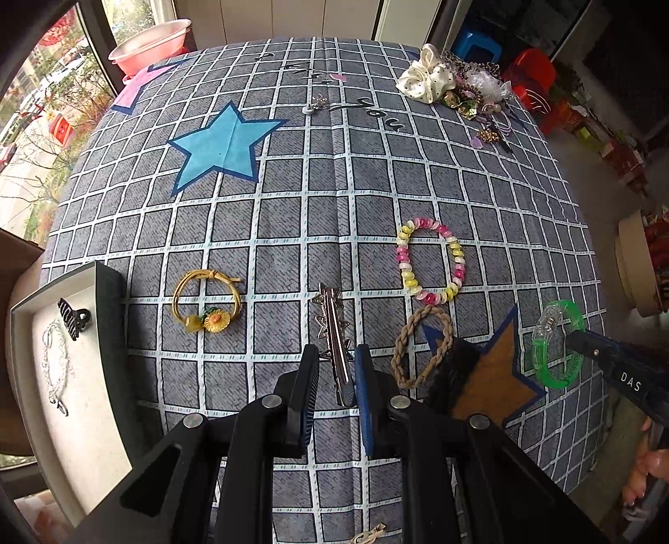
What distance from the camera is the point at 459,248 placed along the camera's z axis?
20.3cm

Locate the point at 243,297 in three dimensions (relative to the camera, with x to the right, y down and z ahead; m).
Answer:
(-0.069, 0.008, 0.181)

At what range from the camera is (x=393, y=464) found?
0.160m

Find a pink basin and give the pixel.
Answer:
(150, 39)

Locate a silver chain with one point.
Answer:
[54, 364]

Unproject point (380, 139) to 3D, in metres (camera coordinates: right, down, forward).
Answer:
(0.044, -0.148, 0.230)

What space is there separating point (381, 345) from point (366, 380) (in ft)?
0.316

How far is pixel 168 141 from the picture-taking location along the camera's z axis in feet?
0.690

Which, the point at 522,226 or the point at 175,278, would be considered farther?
the point at 522,226

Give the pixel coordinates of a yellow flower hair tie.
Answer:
[208, 305]

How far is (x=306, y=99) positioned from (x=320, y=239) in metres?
0.185

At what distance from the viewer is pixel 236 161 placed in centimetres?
20.8

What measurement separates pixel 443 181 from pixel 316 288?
0.543 feet

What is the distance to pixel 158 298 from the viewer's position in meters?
0.172

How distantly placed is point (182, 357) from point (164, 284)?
2.42 inches

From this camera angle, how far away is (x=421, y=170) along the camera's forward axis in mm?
226

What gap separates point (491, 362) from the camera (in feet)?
0.616

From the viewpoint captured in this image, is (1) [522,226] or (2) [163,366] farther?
(1) [522,226]

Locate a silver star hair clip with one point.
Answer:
(332,330)

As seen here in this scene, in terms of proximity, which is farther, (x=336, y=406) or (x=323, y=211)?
(x=323, y=211)

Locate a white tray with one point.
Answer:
[25,377]

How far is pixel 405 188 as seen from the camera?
21.9 cm
